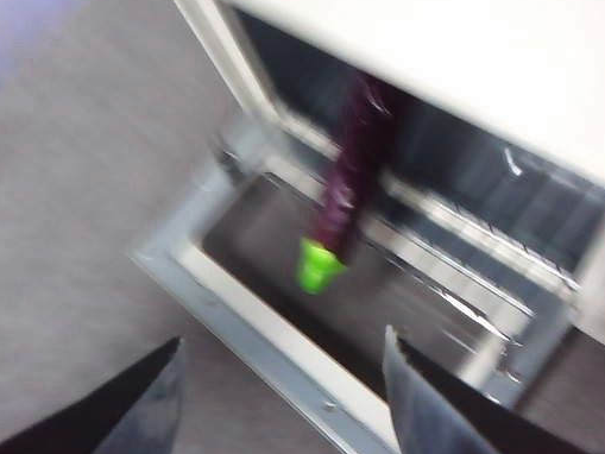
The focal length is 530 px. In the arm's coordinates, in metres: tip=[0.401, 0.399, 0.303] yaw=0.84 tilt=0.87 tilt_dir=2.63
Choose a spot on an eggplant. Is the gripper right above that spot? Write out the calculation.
Eggplant: pixel (347, 183)
Spot straight below the gripper: (378, 452)
Gap right in the image ≈ -0.002 m
Gap up in the image ≈ 0.153 m
Image right, in the arm's axes = (cos(yaw), sin(yaw)) = (cos(0.84), sin(0.84)) = (0.667, 0.745)
Image up, in the arm's axes = (-sin(yaw), cos(yaw)) = (-0.745, 0.667)
Move = gap right · image right + gap up · image up = -0.002 · (0.667, 0.745) + 0.153 · (-0.745, 0.667) = (-0.115, 0.101) m
Goal = tip + move = (0.401, 0.399) + (-0.115, 0.101) = (0.286, 0.500) m
Distance to move = √((-0.115)² + 0.101²) = 0.153 m
Lined up (within 0.02 m)? 0.153 ≥ 0.02, so no
